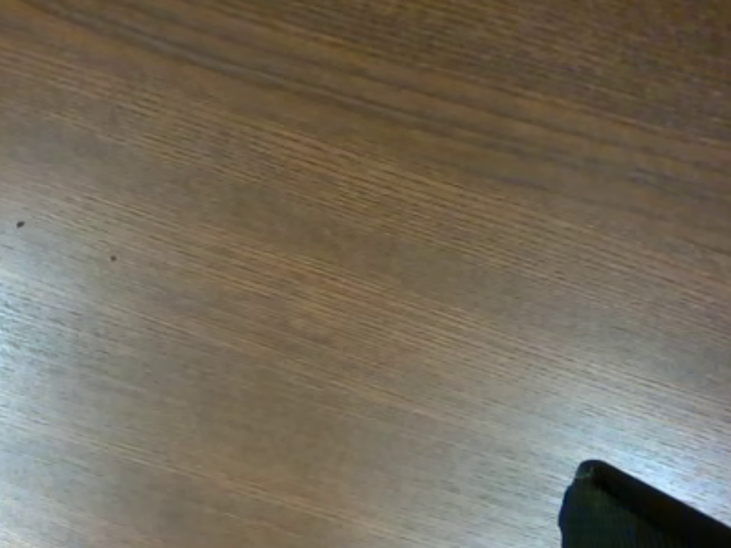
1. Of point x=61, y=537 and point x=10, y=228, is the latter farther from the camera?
no
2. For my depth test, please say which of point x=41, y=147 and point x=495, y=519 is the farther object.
point x=495, y=519
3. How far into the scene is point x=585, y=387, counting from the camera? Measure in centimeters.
approx. 25.0 centimetres
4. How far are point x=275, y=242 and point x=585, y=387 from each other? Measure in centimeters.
approx. 13.7 centimetres
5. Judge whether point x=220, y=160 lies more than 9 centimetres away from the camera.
yes
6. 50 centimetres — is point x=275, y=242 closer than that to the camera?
yes
